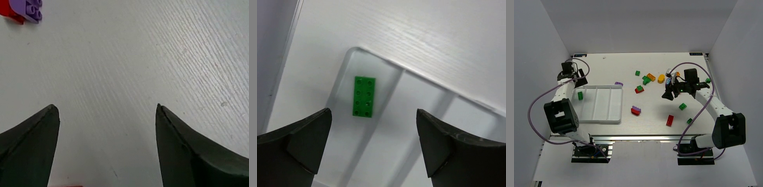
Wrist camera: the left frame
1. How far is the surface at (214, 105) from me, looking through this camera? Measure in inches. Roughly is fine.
Close to 11 in.
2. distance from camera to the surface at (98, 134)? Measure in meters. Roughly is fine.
That's 0.29 m.
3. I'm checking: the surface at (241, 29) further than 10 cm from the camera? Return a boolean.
true
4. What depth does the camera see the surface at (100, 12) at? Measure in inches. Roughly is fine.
It's about 12 in away.
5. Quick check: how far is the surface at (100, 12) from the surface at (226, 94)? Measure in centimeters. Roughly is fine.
Approximately 16 cm.
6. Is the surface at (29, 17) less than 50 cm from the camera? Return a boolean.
true
